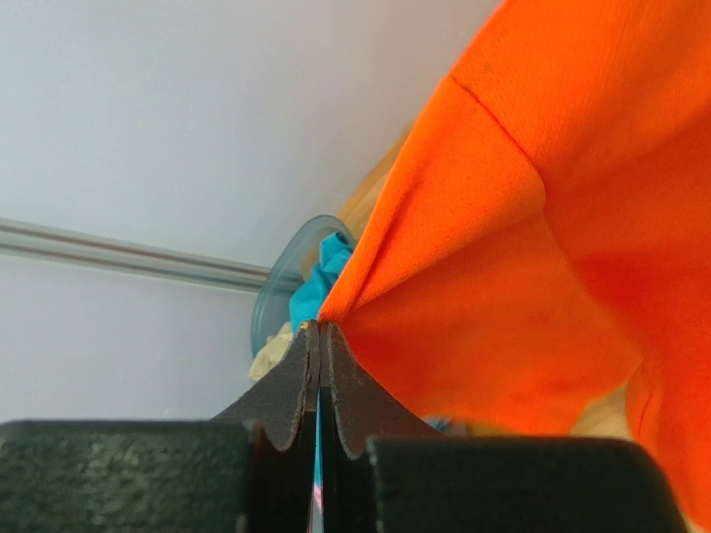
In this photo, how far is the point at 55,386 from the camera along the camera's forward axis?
49.6 cm

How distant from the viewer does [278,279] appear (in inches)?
26.10

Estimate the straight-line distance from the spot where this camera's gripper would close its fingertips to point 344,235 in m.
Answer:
0.41

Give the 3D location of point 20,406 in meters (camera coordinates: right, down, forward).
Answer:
(-0.354, 0.147, 0.479)

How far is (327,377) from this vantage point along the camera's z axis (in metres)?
0.10

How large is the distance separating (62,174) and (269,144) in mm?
237

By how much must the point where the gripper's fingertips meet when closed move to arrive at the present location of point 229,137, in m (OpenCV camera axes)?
(-0.137, -0.171, 0.402)

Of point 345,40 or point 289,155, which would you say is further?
point 289,155

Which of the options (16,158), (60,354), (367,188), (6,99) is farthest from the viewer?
(367,188)

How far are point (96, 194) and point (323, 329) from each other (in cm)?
52.7

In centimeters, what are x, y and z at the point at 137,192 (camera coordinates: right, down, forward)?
(-26.7, -9.1, 57.0)

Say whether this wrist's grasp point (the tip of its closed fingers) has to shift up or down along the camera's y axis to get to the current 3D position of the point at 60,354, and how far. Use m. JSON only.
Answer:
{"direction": "down", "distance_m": 0.080}

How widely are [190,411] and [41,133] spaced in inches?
13.77

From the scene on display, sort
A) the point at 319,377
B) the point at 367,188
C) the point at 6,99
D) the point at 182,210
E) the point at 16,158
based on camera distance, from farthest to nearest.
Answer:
the point at 367,188 > the point at 182,210 > the point at 16,158 > the point at 6,99 > the point at 319,377

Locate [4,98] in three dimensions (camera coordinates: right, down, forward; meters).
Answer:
(-0.336, -0.161, 0.435)

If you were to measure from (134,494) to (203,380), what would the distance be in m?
0.61

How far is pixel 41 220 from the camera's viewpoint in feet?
1.82

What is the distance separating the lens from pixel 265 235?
27.59 inches

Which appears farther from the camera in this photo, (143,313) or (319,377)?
(143,313)

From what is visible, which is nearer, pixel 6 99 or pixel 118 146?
pixel 6 99

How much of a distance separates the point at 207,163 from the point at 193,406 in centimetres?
29.5

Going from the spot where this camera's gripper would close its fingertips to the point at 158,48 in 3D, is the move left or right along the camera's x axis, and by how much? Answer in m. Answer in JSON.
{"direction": "left", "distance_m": 0.178}

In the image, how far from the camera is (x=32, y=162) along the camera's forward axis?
1.623 ft

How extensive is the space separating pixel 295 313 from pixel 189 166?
0.22 m

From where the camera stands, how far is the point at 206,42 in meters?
0.46

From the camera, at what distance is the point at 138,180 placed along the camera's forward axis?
1.825 feet

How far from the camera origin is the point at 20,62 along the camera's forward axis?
1.369 feet
